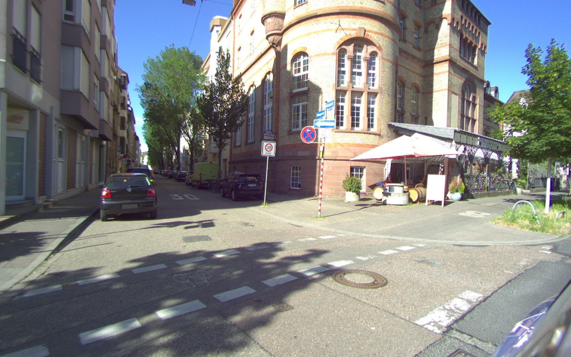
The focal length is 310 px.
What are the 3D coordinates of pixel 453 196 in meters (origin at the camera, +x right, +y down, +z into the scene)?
(8.60, 0.88, 15.82)

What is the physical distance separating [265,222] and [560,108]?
11043 mm

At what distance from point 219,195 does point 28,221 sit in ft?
40.1

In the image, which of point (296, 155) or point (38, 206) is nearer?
point (38, 206)

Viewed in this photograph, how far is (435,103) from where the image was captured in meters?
25.7

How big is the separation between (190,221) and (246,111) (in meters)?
20.7

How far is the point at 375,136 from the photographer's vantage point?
18.5 meters

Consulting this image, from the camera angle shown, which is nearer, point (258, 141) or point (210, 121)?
point (210, 121)

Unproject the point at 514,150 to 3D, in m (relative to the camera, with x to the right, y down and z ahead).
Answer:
(10.13, -1.19, 13.62)

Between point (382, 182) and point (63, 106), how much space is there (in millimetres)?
15327

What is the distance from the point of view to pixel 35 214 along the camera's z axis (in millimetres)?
9056

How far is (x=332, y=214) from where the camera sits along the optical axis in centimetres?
1121

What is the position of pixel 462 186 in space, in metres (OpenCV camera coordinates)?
(8.88, 0.38, 15.43)

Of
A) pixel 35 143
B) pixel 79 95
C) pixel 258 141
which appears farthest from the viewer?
pixel 258 141

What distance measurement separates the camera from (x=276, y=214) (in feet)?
37.7

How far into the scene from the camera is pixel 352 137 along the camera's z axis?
712 inches

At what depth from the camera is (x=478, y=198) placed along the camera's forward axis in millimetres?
17217

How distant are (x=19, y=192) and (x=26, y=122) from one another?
7.64ft

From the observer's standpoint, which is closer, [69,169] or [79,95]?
[79,95]

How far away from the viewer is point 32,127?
34.3 feet

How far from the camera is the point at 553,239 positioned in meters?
7.97

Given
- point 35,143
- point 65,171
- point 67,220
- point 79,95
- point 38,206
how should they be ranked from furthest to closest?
point 65,171, point 79,95, point 35,143, point 38,206, point 67,220

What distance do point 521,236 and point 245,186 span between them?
12.0m
